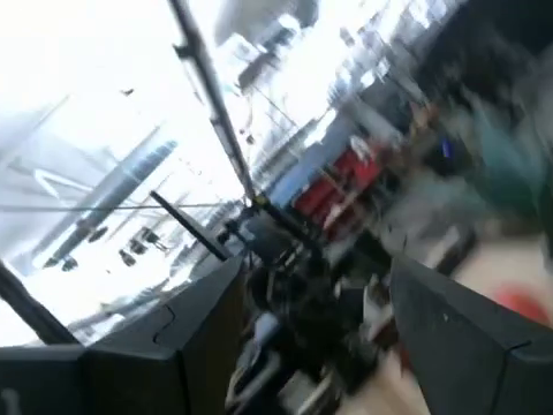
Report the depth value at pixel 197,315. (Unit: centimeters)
7.0
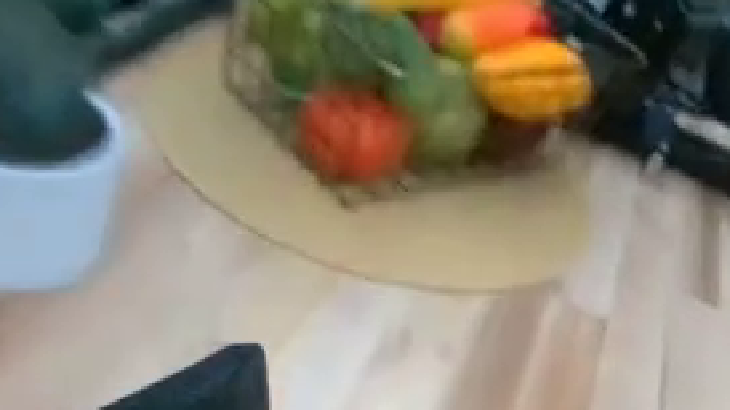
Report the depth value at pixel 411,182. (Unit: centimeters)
66.4
